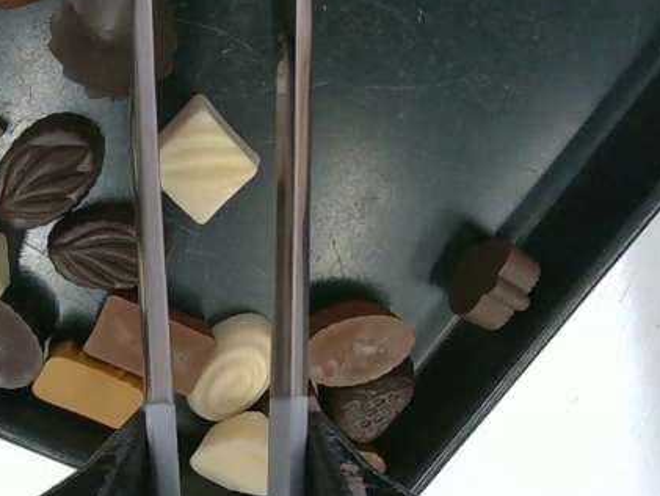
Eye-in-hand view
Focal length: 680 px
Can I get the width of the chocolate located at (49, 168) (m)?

0.02 m

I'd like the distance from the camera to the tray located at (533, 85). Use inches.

8 in

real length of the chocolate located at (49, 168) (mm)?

36 mm

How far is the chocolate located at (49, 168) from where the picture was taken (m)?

0.18 m

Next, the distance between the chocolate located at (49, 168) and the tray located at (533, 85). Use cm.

14 cm

